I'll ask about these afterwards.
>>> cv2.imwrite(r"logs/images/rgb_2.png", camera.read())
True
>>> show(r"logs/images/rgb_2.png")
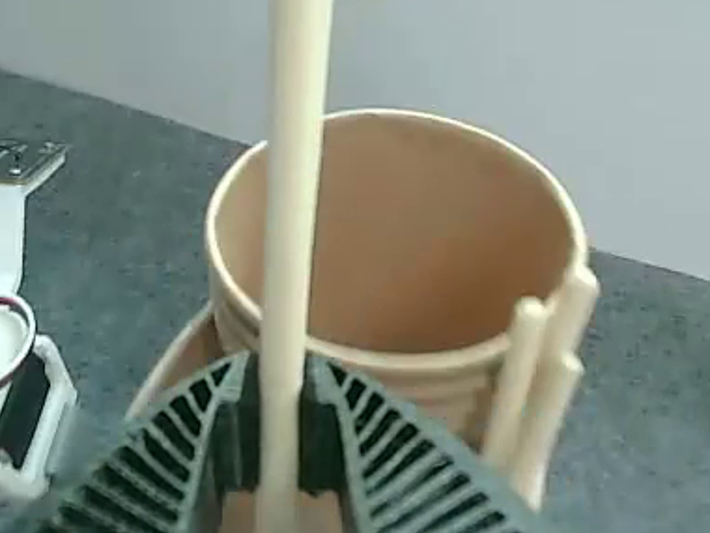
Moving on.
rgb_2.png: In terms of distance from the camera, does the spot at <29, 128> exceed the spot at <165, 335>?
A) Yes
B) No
A)

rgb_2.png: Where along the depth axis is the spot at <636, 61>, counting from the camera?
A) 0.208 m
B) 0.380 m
B)

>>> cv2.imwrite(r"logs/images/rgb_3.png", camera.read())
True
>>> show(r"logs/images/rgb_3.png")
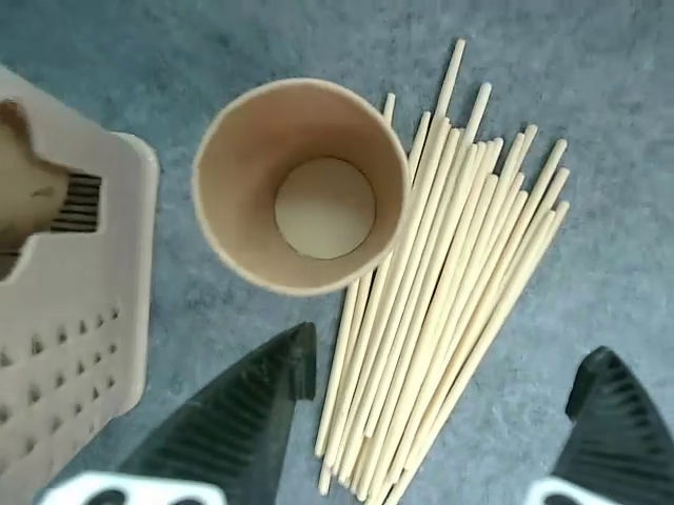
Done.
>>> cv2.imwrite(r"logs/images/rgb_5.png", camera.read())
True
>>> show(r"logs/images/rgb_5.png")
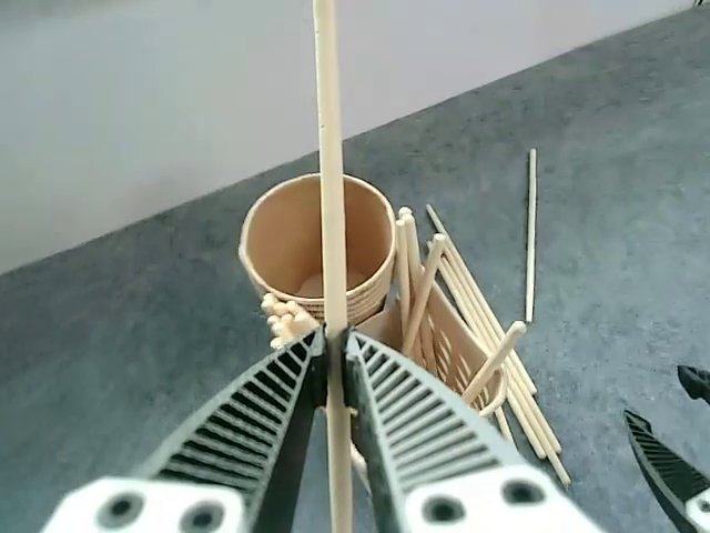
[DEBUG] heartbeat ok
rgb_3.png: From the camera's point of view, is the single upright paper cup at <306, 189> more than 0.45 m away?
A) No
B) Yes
A)

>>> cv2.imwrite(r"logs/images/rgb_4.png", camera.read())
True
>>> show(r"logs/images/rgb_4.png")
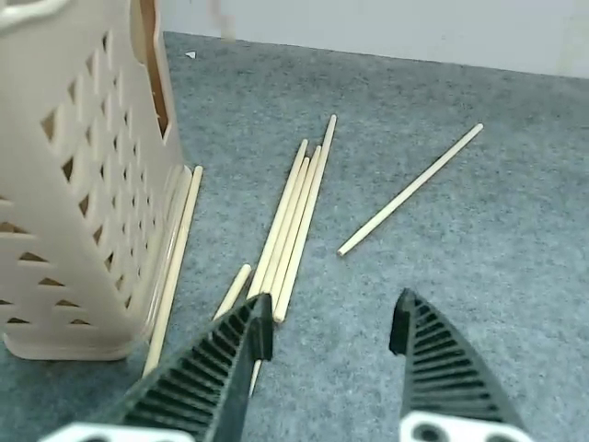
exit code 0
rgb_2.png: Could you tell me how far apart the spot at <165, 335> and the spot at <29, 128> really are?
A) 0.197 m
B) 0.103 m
A)

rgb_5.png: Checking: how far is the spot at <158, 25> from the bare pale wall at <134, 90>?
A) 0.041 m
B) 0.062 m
B)

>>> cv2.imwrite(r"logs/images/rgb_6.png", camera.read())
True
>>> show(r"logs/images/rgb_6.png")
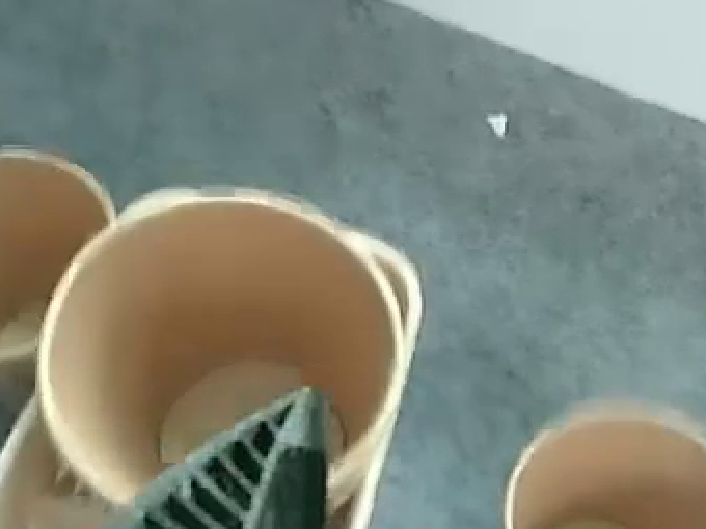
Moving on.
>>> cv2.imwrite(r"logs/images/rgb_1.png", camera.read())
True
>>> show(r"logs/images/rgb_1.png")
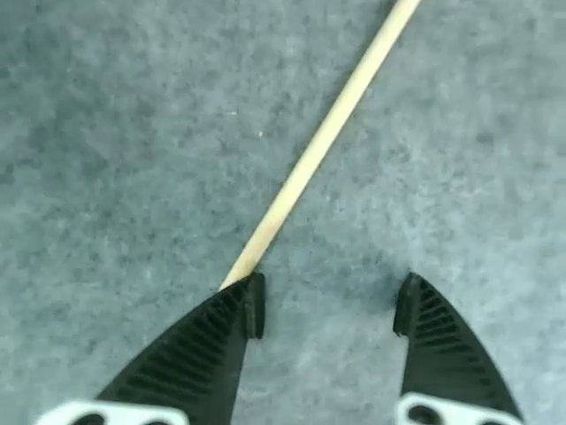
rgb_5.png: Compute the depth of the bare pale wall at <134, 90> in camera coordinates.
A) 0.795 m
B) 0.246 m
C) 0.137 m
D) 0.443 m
D)

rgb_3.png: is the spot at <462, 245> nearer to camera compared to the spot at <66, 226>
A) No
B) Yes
A)

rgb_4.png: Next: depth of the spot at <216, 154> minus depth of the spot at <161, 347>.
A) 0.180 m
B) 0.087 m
B)

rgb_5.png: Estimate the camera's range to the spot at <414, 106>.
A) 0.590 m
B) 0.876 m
A)

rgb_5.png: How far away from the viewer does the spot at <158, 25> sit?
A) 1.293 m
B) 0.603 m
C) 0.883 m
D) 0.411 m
D)

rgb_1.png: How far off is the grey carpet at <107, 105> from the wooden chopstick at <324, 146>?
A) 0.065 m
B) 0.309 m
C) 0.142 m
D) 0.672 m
A)

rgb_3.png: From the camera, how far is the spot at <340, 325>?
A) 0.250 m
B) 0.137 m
A)

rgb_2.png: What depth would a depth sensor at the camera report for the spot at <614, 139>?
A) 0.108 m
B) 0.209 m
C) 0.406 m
C)

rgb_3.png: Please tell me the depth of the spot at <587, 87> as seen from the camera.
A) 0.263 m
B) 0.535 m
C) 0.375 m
A)

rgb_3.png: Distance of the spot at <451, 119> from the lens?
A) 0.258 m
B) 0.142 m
A)

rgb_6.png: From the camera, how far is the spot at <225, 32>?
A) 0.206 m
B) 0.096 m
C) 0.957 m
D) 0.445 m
D)

